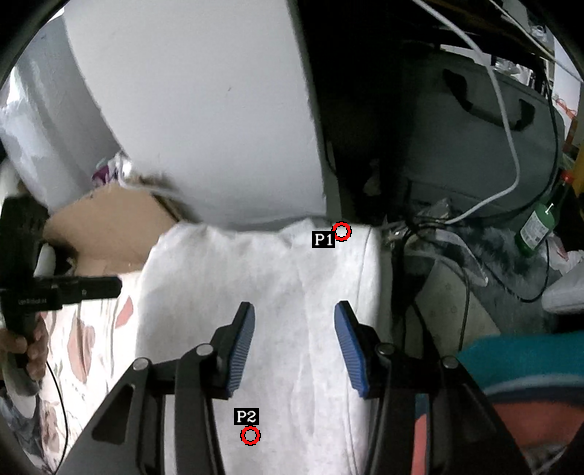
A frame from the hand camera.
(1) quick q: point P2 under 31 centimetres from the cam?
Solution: yes
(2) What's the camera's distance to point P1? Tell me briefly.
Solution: 21.0 centimetres from the camera.
